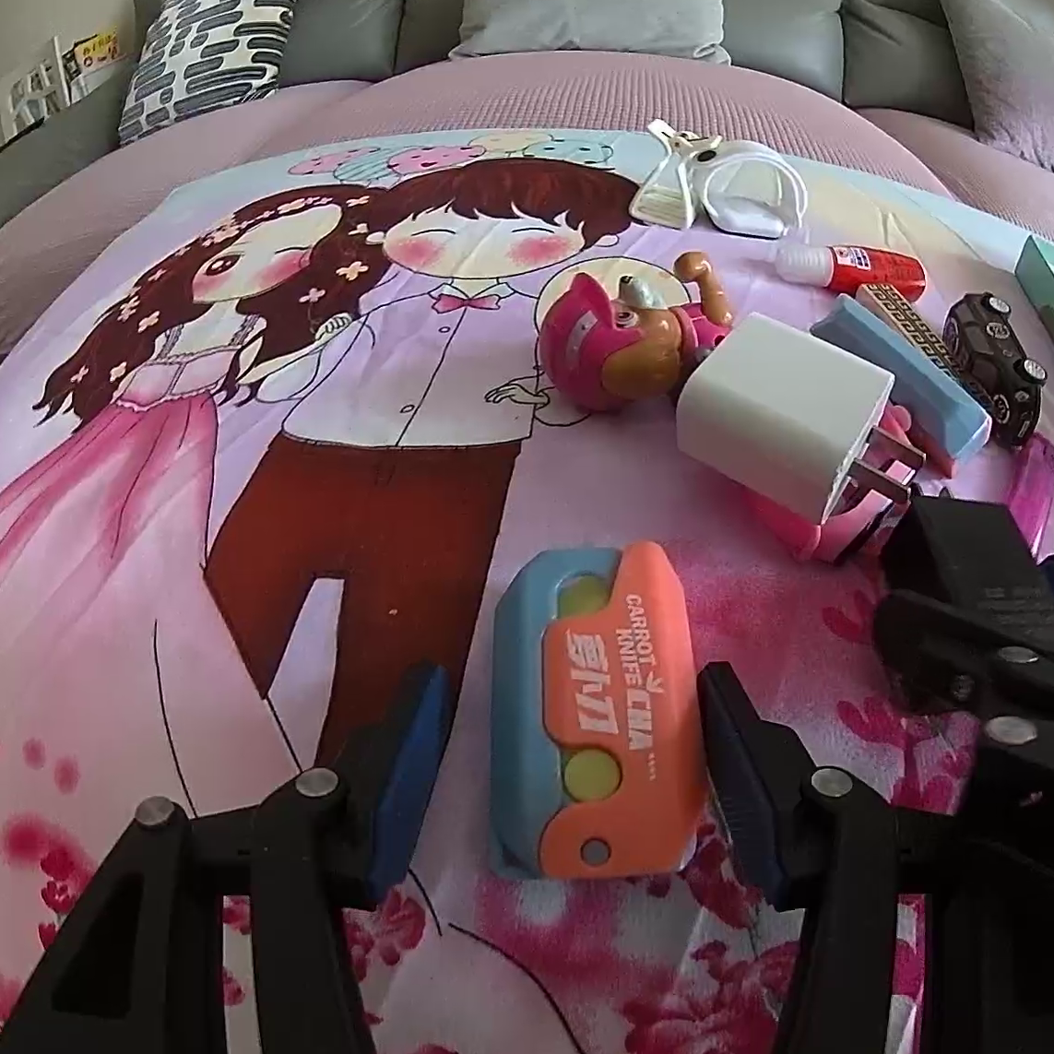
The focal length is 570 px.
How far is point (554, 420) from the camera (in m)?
0.169
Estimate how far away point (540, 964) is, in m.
0.087
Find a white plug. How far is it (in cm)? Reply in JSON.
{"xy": [777, 409], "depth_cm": 11.8}
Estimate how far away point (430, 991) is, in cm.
8.2
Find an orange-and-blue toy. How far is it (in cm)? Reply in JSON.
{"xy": [598, 739], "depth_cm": 9.8}
